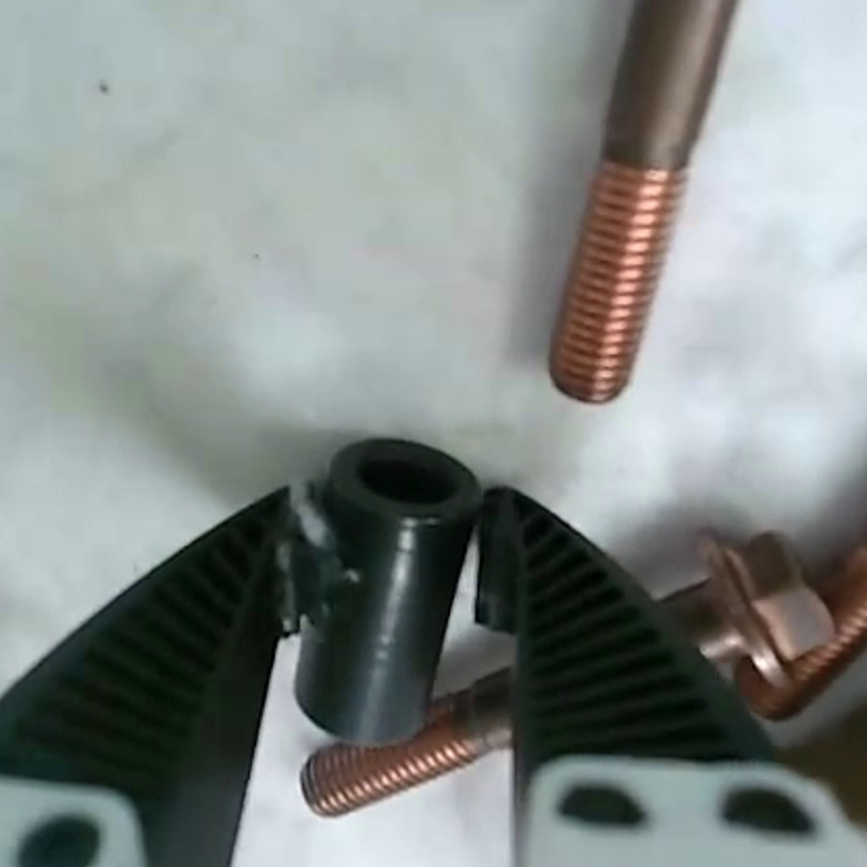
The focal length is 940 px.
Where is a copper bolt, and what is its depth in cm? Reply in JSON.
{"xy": [663, 111], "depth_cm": 9.2}
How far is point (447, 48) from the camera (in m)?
0.096
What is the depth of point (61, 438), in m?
0.115
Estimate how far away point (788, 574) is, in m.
0.109
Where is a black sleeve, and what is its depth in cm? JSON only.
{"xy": [382, 599], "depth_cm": 11.2}
